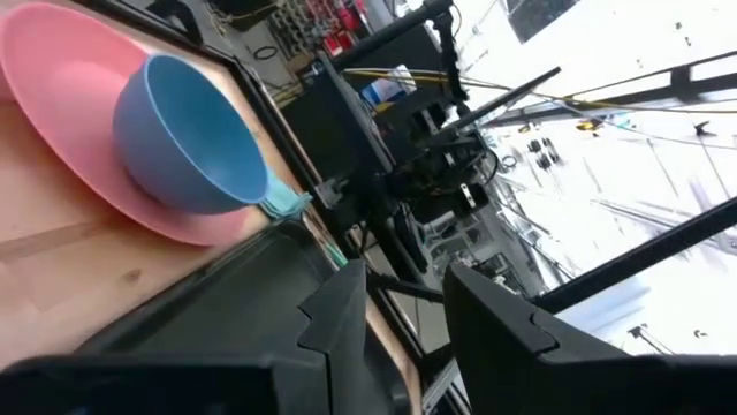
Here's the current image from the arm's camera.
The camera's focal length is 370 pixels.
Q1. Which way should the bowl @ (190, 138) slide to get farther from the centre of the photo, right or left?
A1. Left

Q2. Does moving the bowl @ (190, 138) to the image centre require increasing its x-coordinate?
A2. Yes

